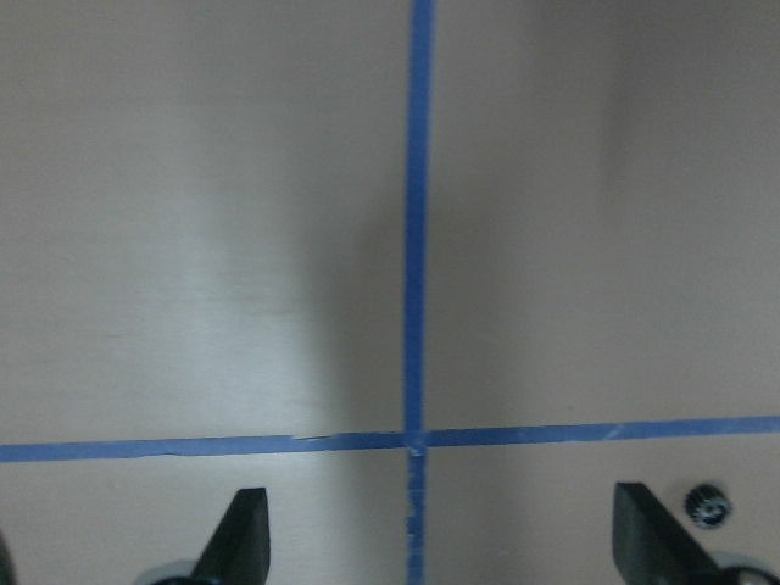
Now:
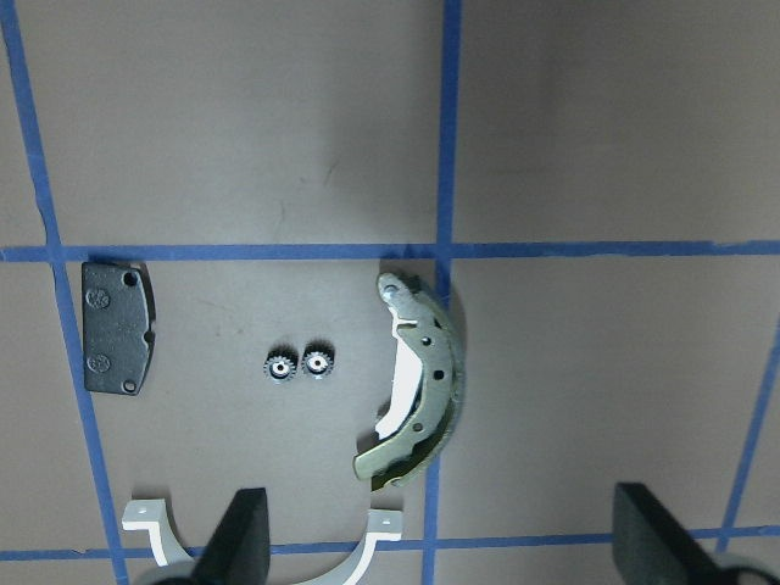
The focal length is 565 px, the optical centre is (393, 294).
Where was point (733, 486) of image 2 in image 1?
out of view
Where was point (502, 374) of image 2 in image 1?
out of view
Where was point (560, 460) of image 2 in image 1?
out of view
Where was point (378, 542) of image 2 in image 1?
out of view
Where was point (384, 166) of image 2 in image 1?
out of view
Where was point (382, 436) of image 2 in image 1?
out of view
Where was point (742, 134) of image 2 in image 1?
[301, 308]
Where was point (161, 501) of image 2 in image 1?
out of view
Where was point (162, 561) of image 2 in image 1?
out of view
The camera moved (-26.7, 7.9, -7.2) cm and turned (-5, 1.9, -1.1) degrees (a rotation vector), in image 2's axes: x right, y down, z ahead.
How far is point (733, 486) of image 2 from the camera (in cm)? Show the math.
Same point in image 1: out of view, so can't triangulate
Depth by eye ≈ 44.0 cm
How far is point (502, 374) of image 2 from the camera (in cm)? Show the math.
Same point in image 1: out of view, so can't triangulate
Depth by eye ≈ 39.4 cm
